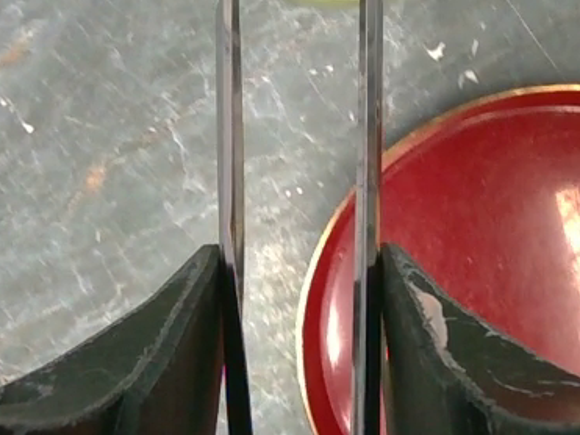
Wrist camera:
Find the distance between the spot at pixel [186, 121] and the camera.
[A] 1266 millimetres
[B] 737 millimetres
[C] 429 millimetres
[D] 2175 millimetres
[C]
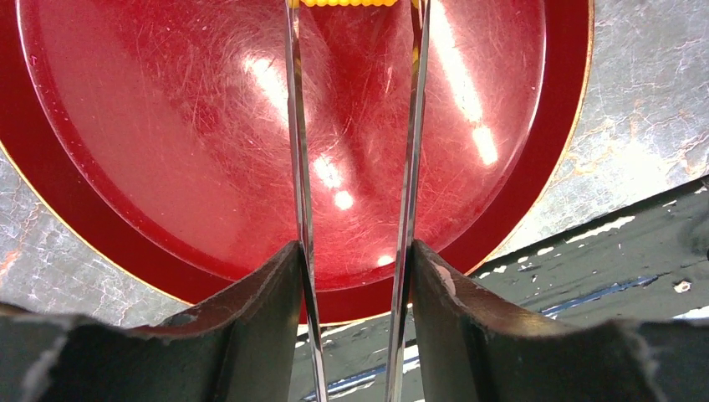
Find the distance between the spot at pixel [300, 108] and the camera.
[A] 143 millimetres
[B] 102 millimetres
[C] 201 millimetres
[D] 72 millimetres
[C]
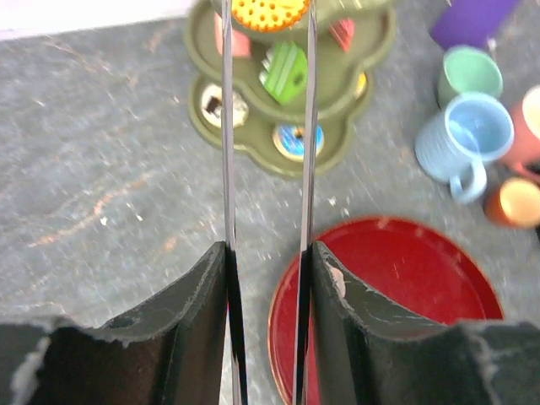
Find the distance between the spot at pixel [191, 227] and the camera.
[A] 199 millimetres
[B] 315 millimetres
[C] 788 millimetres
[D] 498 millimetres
[D]
